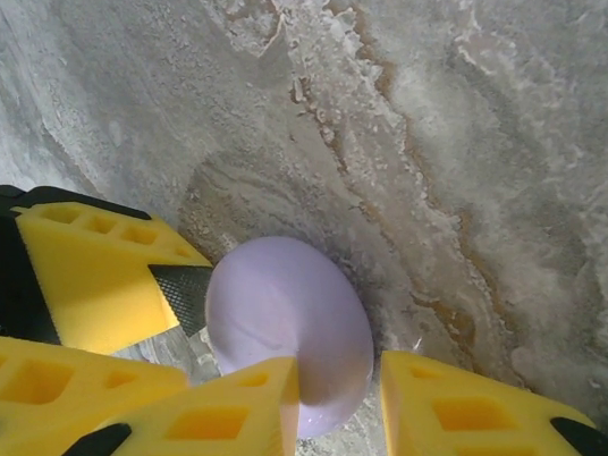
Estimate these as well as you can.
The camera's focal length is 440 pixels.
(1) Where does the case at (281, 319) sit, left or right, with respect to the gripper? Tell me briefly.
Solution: To reach the case at (281, 319), the hand has to go left.
